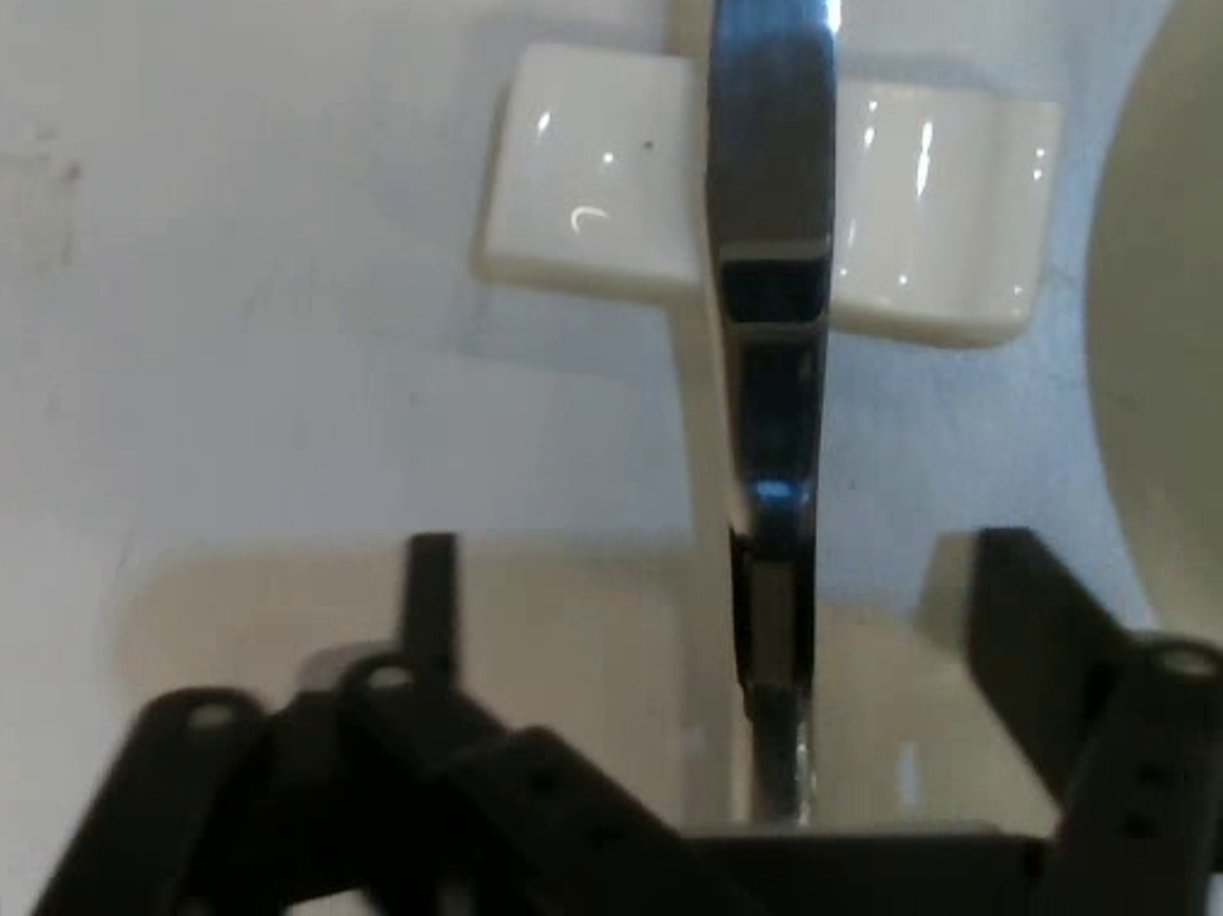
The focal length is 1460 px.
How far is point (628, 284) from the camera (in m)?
0.204
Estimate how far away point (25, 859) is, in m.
0.221
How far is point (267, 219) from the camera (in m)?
0.224
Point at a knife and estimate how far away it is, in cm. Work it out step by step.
Location: (778, 216)
Edges: (715, 289), (829, 289)
Size in pixels = 829 − 715 = 114 px
Actual size ≈ 1.4 cm
Depth = focal length × actual size / size in pixels = 1460 × 1.4 / 114 = 17.9 cm
